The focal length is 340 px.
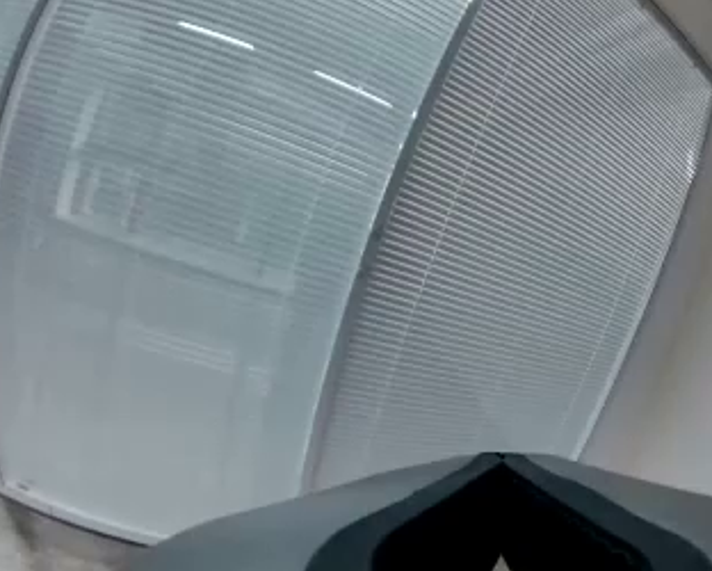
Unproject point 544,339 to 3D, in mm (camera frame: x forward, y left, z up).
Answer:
(1045, -628, -190)

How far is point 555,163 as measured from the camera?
2.969 feet

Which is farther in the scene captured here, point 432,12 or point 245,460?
point 245,460

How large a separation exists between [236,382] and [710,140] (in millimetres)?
1978

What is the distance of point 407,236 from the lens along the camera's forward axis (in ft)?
3.048

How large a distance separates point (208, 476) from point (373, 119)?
3.649ft

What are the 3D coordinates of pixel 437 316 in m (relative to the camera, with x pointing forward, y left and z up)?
(0.988, -0.230, -0.091)

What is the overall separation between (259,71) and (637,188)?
4.153 ft

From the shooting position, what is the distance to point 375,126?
0.851m

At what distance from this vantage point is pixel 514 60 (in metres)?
0.825

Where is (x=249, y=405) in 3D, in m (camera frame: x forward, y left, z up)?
(0.988, 0.306, -0.325)

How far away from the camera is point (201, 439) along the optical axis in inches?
39.29

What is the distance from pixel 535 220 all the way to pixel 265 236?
0.764 meters

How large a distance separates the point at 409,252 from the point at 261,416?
24.50 inches

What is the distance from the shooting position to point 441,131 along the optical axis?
869mm

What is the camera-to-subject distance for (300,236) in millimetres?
901

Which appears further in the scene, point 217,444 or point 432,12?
point 217,444

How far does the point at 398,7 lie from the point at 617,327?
1.334 metres

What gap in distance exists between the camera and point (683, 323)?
939 millimetres

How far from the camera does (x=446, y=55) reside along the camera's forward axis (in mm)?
811

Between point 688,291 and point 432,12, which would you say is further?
point 688,291
